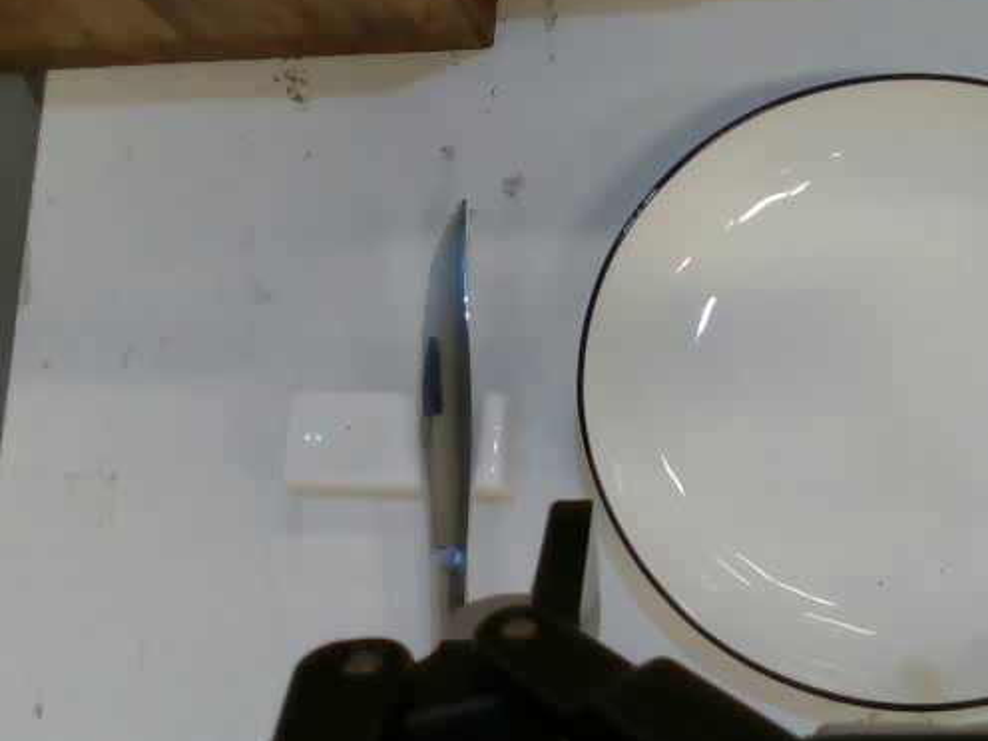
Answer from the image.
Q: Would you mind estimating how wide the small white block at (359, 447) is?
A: around 1.7 inches
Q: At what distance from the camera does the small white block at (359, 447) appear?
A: around 14.9 inches
